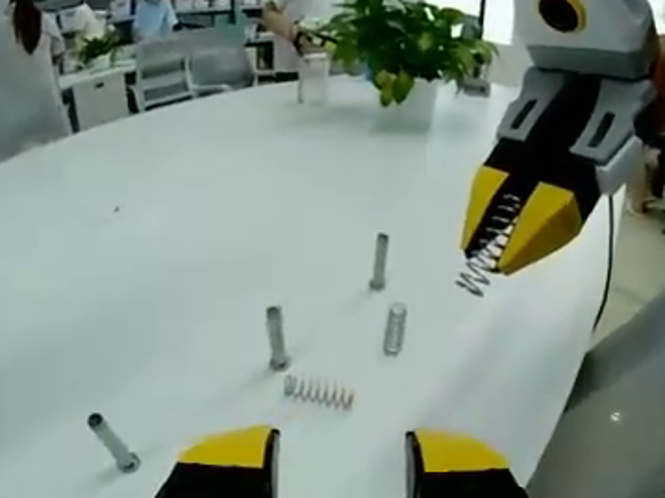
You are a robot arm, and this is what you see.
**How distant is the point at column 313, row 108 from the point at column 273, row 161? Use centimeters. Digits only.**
42

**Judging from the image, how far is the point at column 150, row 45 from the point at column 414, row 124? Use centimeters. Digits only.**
255

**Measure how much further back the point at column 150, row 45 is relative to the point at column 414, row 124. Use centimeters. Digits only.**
157

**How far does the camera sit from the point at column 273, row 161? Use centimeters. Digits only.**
68

